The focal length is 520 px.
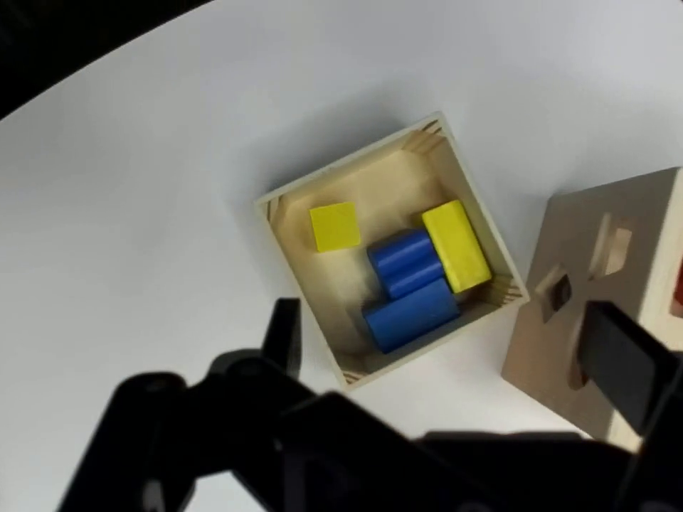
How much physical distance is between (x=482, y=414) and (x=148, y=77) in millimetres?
351

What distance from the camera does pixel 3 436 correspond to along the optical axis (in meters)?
0.373

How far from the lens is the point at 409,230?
36.2cm

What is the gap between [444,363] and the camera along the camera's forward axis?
394 mm

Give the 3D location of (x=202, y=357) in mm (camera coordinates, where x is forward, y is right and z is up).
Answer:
(381, -101, -74)

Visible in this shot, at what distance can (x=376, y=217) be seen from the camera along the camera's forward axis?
1.250 ft

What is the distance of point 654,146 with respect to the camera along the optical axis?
399 millimetres

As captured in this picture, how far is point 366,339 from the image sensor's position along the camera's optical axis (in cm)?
38.2

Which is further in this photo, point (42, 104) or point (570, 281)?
point (42, 104)

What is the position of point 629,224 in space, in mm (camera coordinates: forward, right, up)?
(285, 157, 17)

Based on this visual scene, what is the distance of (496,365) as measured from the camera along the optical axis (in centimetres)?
39.6

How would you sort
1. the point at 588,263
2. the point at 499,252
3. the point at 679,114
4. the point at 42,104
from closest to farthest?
the point at 588,263 < the point at 499,252 < the point at 42,104 < the point at 679,114

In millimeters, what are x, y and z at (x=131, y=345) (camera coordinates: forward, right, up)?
(378, -152, -65)

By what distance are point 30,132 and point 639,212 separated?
397 mm

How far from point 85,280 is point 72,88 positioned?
13.8 cm

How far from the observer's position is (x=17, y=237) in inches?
14.68

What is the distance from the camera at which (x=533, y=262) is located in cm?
39.0

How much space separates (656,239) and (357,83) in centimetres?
22.7

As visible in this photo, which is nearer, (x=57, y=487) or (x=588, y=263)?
(x=588, y=263)

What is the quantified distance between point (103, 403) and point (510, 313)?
0.307 metres

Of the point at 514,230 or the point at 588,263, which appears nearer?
the point at 588,263

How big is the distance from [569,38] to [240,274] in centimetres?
30.4

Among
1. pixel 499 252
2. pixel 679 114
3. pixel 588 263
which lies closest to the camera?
pixel 588 263
